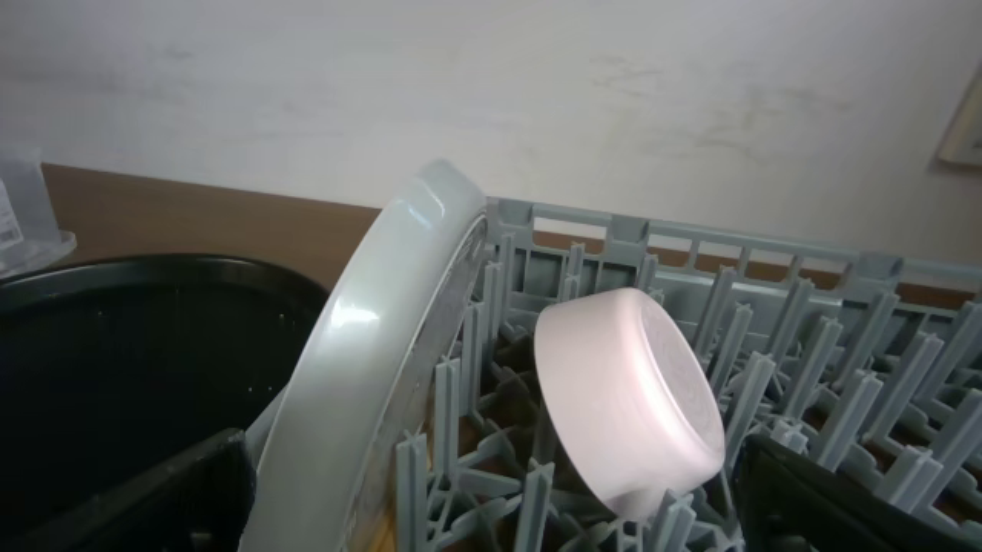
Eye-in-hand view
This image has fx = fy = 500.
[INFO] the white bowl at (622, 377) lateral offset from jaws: 60 millimetres to the right
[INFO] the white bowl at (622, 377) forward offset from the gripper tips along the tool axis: 113 millimetres
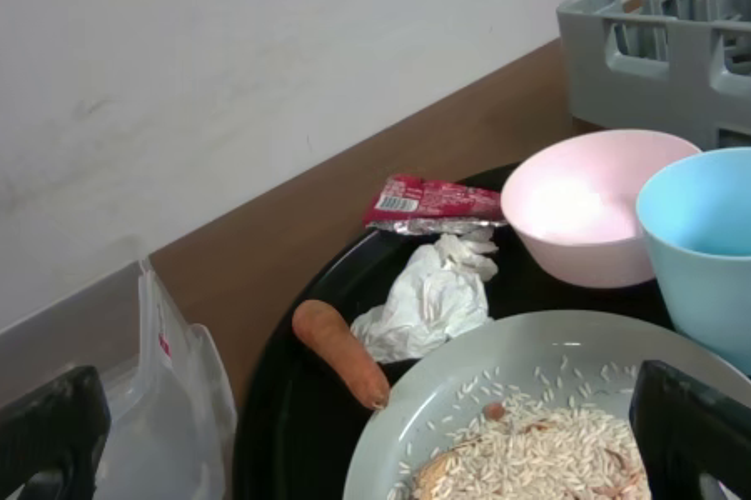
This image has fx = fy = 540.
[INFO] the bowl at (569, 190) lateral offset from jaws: 137 millimetres to the right
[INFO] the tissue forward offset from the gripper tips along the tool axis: 196 millimetres
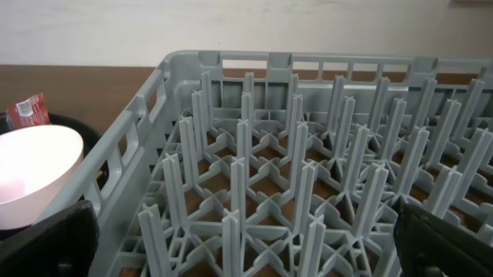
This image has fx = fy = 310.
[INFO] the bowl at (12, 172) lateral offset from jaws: 255 millimetres to the left
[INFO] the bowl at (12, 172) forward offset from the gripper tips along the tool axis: 204 millimetres
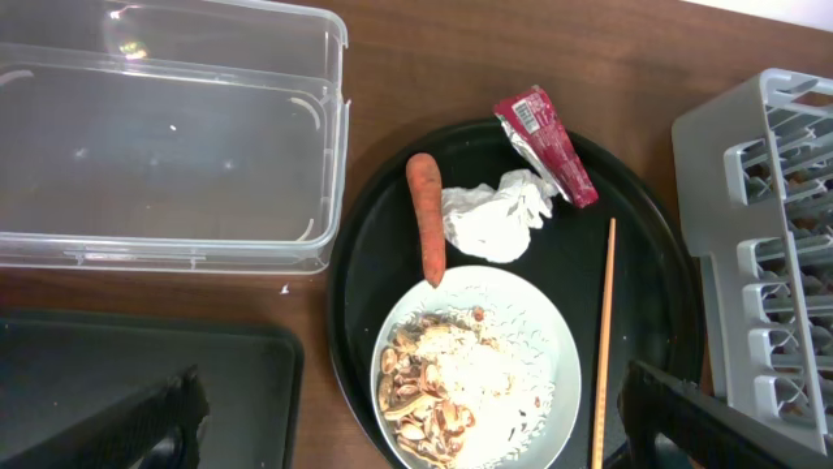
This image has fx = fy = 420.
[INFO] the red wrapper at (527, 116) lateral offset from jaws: 108 millimetres to the right
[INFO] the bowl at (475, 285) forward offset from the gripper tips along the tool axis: 256 millimetres
